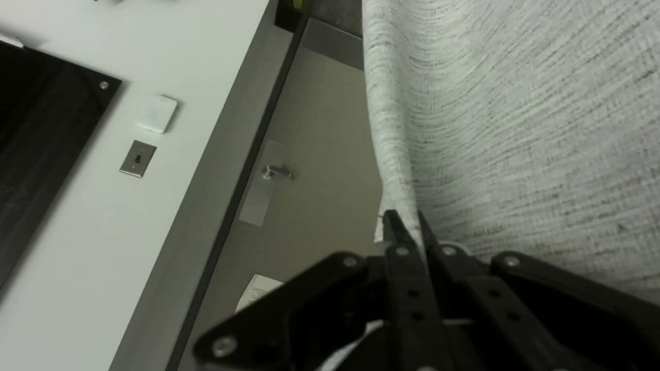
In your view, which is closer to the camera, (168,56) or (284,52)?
(168,56)

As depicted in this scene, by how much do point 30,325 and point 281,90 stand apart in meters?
1.389

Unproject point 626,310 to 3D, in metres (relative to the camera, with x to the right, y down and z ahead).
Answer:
(0.075, 0.032, 0.096)

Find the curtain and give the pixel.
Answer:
(520, 139)

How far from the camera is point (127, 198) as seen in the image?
3.877 ft

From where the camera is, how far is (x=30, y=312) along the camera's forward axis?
1.025 m

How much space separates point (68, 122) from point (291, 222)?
90.9cm

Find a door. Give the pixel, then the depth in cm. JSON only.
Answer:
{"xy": [328, 134], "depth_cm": 192.3}

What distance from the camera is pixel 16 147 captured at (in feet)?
3.764

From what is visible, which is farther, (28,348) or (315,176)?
(315,176)

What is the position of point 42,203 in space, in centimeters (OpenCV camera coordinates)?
(-85.3, 5.2, 111.6)

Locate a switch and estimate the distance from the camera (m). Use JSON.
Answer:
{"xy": [138, 159], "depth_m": 1.231}

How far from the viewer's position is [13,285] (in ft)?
3.389

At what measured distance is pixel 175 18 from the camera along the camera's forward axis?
1.430 metres

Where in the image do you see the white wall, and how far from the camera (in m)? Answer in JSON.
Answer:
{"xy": [108, 221], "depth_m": 1.146}

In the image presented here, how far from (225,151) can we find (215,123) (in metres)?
0.361

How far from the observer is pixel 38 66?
48.97 inches

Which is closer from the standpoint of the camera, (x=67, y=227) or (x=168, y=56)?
(x=67, y=227)

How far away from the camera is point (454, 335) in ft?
0.299

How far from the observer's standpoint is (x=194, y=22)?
1447mm

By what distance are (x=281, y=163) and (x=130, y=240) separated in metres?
0.807
